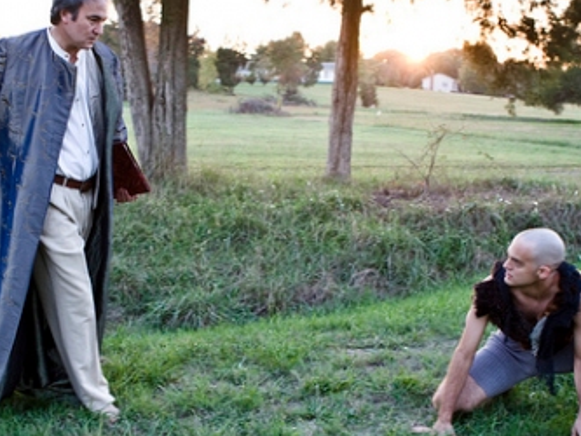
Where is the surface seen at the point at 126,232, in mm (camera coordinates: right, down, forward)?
(-1708, 154, 8458)

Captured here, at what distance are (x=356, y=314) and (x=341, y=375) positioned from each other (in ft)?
6.24

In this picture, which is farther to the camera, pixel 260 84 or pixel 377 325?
pixel 260 84

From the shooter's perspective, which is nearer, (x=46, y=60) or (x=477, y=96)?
(x=46, y=60)

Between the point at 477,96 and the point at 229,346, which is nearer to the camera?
the point at 229,346

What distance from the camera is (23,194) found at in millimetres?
4270

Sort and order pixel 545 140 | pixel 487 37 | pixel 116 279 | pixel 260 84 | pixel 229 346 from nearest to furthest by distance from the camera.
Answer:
pixel 229 346, pixel 116 279, pixel 487 37, pixel 545 140, pixel 260 84

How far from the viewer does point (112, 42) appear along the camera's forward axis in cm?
2751

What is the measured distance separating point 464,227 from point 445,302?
2479 mm

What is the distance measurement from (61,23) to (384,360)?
10.3ft

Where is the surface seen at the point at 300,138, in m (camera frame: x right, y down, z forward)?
(0.38, -3.00, 31.41)

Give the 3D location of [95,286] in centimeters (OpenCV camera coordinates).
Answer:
(-118, 42, 489)

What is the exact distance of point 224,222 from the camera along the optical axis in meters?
8.96

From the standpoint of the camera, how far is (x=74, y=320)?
14.7 ft

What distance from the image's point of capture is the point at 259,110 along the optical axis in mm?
50097

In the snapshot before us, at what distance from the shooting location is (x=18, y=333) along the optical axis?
4.58 metres

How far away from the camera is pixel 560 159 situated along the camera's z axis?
2485 cm

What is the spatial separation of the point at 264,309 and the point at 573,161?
1846 cm

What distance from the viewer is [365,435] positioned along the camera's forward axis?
4444 mm

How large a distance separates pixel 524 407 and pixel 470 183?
26.0 feet

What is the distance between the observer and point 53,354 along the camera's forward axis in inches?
188

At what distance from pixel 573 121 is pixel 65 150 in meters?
55.3

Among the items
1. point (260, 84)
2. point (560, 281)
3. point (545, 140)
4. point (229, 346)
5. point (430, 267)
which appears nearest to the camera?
point (560, 281)
